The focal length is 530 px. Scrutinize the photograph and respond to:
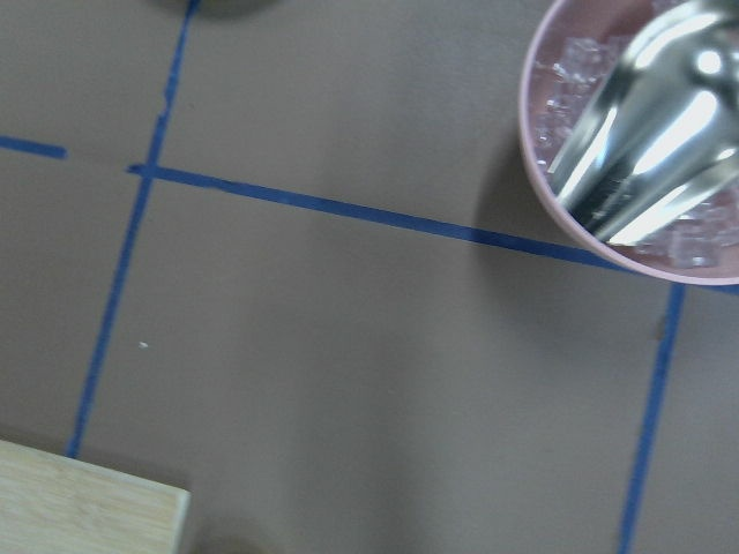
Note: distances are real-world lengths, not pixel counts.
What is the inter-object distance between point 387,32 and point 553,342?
26.3 centimetres

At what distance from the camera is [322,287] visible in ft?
1.310

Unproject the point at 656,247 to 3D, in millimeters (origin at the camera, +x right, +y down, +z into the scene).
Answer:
(179, -17, 336)

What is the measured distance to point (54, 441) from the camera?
16.09 inches

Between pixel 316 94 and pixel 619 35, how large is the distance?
216 mm

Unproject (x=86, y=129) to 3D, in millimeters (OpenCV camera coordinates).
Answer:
(-227, -116, 426)

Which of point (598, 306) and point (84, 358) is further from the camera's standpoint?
point (84, 358)

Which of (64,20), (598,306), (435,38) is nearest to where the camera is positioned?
(598,306)

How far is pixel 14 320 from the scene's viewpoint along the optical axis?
1.375 feet

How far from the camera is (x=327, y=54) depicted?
1.352ft

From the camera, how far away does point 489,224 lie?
391 mm

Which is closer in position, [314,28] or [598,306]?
[598,306]

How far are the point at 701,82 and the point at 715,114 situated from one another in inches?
0.78

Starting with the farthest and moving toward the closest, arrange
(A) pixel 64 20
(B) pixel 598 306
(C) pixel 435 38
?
(A) pixel 64 20
(C) pixel 435 38
(B) pixel 598 306

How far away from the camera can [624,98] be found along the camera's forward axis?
1.018ft

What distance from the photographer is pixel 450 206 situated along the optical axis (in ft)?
1.295

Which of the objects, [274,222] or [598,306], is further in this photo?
[274,222]

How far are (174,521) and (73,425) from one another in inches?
4.28

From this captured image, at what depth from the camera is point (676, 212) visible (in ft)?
0.997

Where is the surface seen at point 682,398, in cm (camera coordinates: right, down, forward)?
(21.7, 8.6, 37.1)

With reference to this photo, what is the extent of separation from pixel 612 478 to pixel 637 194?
7.77 inches

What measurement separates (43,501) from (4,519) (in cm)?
3.3

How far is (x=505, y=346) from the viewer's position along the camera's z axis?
15.12 inches
